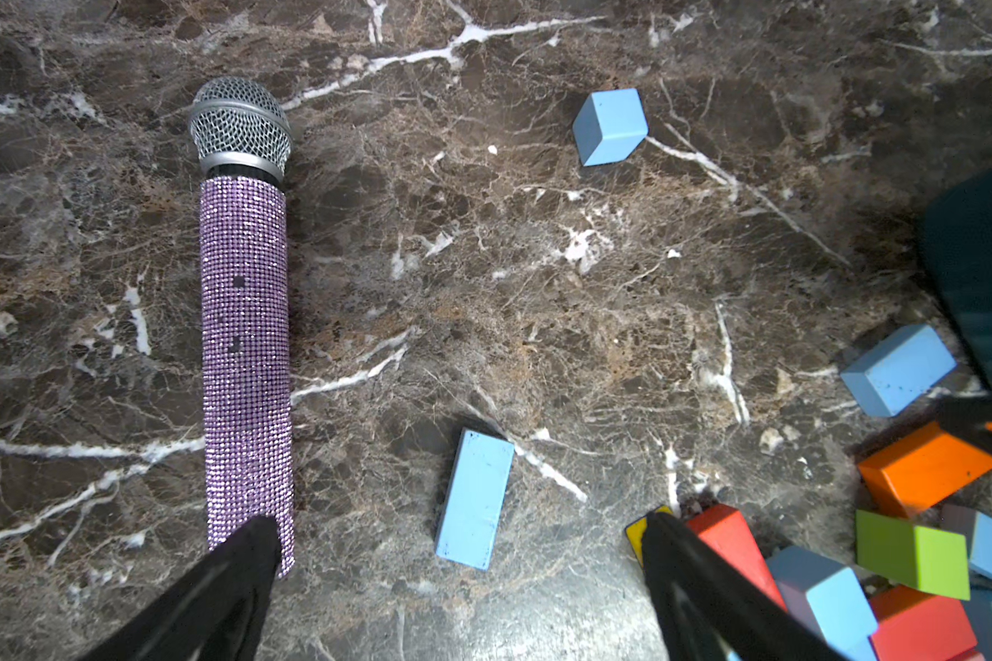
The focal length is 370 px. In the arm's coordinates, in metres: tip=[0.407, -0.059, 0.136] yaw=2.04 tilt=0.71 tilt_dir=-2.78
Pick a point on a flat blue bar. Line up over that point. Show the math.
Flat blue bar: pixel (474, 498)
Spot straight below the gripper: (436, 464)
Offset right in the image ~ 0.020 m
Offset up in the image ~ -0.014 m
Image right, in the arm's axes = (cos(yaw), sin(yaw)) = (cos(2.04), sin(2.04)) = (-0.452, 0.892)
Image up, in the arm's axes = (-sin(yaw), cos(yaw)) = (-0.892, -0.452)
Move = offset right * image right + offset up * image up = 0.020 * (-0.452, 0.892) + (-0.014) * (-0.892, -0.452) = (0.003, 0.024) m
Target = tip + move = (0.407, -0.059) + (0.003, 0.024) = (0.410, -0.035) m
Length of the move = sqrt(0.003**2 + 0.024**2) = 0.024 m
Lined up before moving (within 0.02 m)? 0.024 >= 0.02, so no
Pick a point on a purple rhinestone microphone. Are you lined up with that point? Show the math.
Purple rhinestone microphone: pixel (246, 339)
Spot straight below the gripper: (436, 464)
Offset right in the image ~ -0.090 m
Offset up in the image ~ 0.058 m
Image right, in the arm's axes = (cos(yaw), sin(yaw)) = (cos(2.04), sin(2.04)) = (-0.452, 0.892)
Image up, in the arm's axes = (-sin(yaw), cos(yaw)) = (-0.892, -0.452)
Move = offset right * image right + offset up * image up = -0.090 * (-0.452, 0.892) + 0.058 * (-0.892, -0.452) = (-0.011, -0.106) m
Target = tip + move = (0.407, -0.059) + (-0.011, -0.106) = (0.396, -0.165) m
Length of the move = sqrt((-0.011)**2 + (-0.106)**2) = 0.107 m
Lined up (within 0.02 m)? 0.107 >= 0.02, so no
